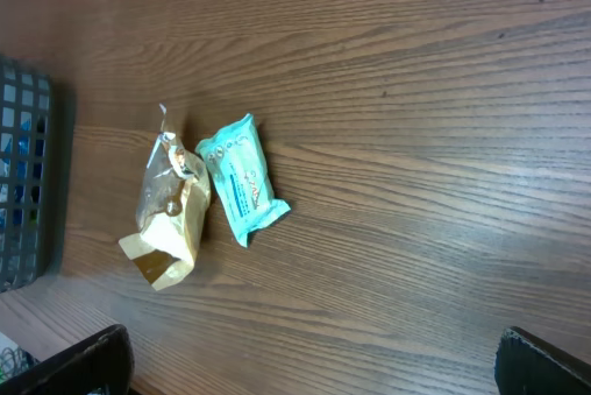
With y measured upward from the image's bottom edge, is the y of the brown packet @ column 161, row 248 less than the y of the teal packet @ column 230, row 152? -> yes
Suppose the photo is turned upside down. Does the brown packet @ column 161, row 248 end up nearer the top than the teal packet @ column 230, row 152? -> yes
